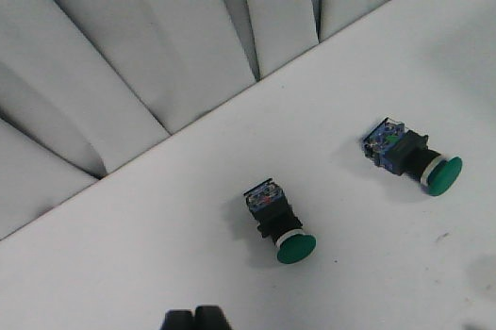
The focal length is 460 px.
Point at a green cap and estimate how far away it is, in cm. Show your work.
Pixel: (299, 245)
Opposite edges: (278, 260), (313, 236)
Size in pixels = sqrt((313 - 278)^2 + (260 - 236)^2) = 42 px
Physical size: about 3.8 cm
Depth = focal length * physical size / size in pixels = 460 * 3.8 / 42 = 41.6 cm
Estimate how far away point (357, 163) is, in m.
0.449
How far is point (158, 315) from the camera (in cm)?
45.8
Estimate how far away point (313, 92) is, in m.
0.497
